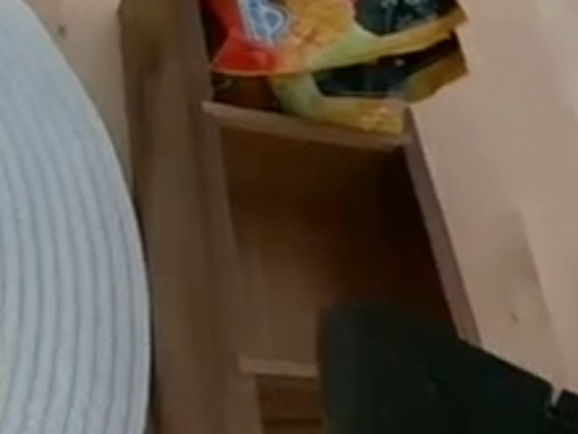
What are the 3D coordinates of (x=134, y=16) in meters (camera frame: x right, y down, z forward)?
(-0.054, -0.071, 0.293)

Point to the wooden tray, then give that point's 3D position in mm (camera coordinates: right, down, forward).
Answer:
(189,220), at (-29, 1, 243)

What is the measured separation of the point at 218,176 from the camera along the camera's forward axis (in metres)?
0.241

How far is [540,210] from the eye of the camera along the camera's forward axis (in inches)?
14.58

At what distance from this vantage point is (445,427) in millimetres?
82

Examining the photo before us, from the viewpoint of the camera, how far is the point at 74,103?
0.281 meters

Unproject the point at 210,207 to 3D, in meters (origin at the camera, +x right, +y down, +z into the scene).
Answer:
(-0.022, -0.003, 0.236)

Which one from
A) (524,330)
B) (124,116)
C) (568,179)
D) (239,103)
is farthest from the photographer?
(568,179)

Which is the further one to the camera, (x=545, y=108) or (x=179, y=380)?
(x=545, y=108)

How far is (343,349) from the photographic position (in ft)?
0.332

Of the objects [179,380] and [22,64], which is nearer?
[179,380]

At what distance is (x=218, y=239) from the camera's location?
0.759ft

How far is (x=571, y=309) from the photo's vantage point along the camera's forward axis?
34.9 cm

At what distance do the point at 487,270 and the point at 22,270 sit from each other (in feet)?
0.580

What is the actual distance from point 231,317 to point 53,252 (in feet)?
0.217

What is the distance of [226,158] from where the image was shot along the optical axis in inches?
10.23

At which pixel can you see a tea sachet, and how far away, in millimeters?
(333, 24), 266 millimeters

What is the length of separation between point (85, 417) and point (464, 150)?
0.202 metres

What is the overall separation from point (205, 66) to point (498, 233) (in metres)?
0.148
